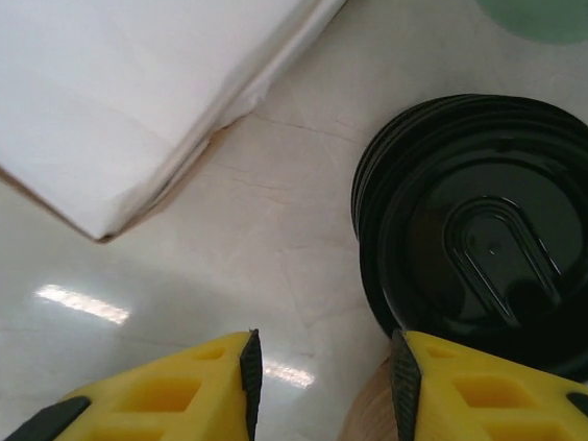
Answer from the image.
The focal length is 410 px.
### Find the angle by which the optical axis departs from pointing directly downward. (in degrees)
12°

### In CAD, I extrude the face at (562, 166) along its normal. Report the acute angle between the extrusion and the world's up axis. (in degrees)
63°

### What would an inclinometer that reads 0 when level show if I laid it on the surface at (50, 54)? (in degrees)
1°

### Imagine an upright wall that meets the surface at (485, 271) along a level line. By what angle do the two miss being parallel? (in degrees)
76°

